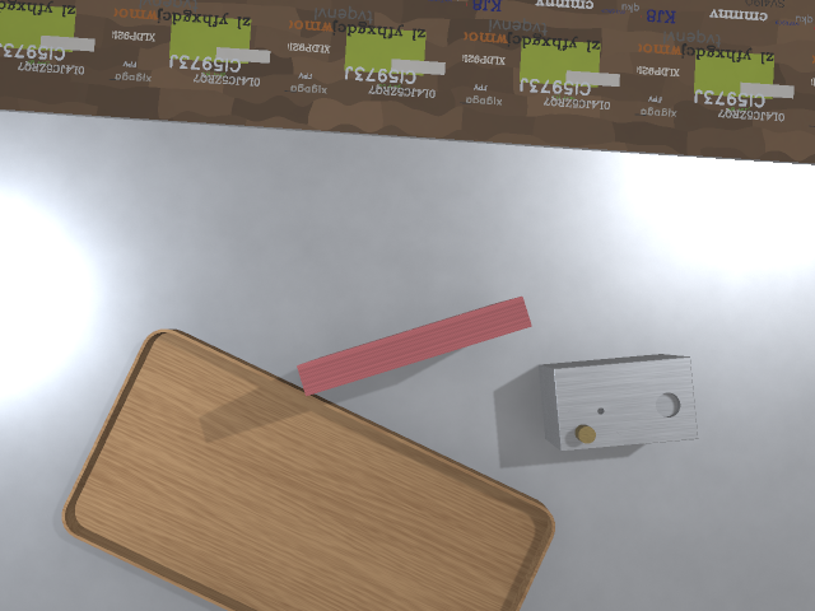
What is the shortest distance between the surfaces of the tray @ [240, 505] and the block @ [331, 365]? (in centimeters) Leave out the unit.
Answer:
1.4
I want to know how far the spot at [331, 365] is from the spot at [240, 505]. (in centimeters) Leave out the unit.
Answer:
21.3
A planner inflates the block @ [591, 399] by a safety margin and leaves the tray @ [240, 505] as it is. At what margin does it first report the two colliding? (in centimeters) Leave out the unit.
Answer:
5.0
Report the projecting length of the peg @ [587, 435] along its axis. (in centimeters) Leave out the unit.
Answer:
1.3
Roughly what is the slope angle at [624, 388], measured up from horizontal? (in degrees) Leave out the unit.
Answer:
0
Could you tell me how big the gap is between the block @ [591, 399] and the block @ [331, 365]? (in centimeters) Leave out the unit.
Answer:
4.5
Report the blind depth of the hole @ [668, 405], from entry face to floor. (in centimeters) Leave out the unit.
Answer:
0.6
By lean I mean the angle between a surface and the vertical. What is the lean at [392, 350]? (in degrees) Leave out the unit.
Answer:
90
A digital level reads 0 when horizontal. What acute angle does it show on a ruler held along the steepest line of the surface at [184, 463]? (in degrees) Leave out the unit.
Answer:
0
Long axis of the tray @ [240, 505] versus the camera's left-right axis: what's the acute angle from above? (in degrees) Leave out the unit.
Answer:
25
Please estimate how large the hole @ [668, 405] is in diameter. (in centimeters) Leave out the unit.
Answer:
1.9
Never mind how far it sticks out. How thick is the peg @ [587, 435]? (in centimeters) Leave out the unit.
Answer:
1.3
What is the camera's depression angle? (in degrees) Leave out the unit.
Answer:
88
